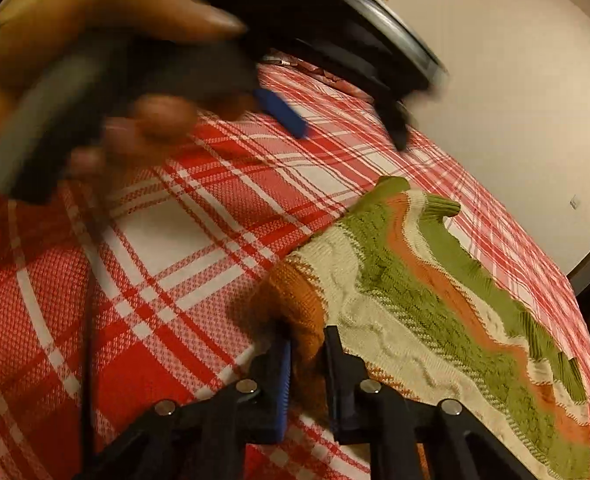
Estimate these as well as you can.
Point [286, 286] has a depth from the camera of 10.8 cm.
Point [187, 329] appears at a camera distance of 10.5 cm.
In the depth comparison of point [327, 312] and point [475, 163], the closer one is point [327, 312].
